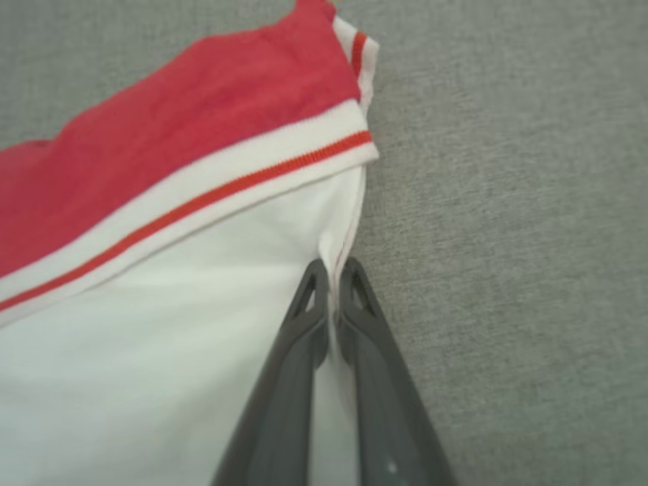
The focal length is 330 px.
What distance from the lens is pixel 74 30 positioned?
0.136 metres

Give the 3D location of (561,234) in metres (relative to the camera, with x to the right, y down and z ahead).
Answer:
(0.075, -0.003, 0.105)

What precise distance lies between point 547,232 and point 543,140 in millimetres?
33

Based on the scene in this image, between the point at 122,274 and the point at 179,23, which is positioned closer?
the point at 122,274

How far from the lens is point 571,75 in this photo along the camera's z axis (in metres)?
0.118

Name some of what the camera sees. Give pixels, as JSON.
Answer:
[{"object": "garment", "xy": [92, 202]}]

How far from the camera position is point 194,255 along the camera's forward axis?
0.106 meters

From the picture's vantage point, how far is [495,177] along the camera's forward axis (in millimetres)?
110

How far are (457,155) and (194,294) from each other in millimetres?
98

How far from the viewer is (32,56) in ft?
0.441

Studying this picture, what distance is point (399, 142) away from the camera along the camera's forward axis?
0.114 metres

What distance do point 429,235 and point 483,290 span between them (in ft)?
0.077

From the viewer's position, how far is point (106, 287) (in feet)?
0.359

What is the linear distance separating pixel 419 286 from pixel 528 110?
0.073 m

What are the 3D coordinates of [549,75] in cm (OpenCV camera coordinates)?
(8.1, -6.0, 11.8)

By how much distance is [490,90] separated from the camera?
117 mm

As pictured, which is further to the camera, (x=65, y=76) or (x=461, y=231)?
(x=65, y=76)

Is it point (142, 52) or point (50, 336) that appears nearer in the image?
point (50, 336)
